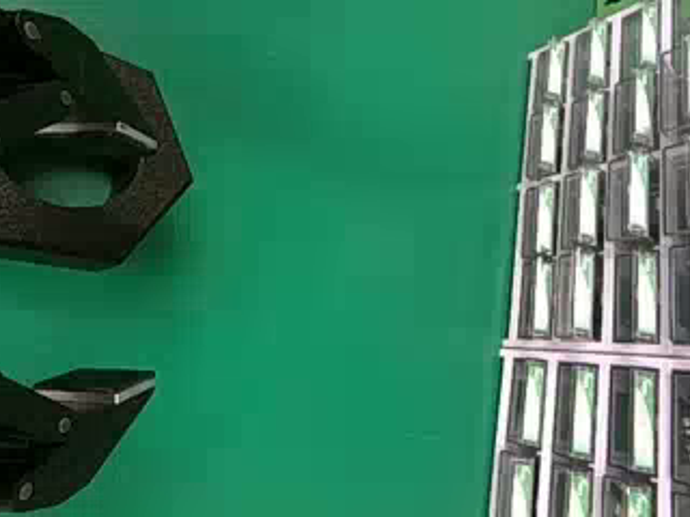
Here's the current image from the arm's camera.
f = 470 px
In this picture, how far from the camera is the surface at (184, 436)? Approximately 25.4 centimeters.
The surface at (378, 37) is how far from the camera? It's roughly 36.6 centimeters from the lens.
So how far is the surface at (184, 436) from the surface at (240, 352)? Around 5.4 centimeters, point to point.
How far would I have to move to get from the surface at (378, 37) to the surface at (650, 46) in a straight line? Estimated: 24.2 centimeters.
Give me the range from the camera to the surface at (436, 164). I'd estimate 39.8 centimeters.
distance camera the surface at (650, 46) Estimated at 39.7 centimeters.
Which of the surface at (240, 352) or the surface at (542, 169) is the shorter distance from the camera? The surface at (240, 352), by the look of it.
